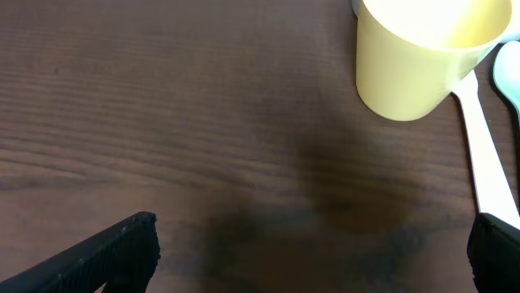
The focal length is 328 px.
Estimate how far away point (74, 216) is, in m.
0.18
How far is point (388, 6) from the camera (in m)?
0.20
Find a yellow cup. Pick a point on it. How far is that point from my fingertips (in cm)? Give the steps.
Where the fingertips would meet: at (305, 231), depth ≈ 9.5 cm
Yellow cup: at (428, 30), depth ≈ 21.4 cm
Forward = object depth - fingertip depth = 21.4 - 9.5 = 11.9 cm
Right of the fingertips ≈ 7.9 cm
Down from the fingertips ≈ -8.9 cm
Distance = √(forward² + right² + down²) = √(11.9² + 7.9² + (-8.9)²) = 16.8 cm
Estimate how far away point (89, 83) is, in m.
0.23
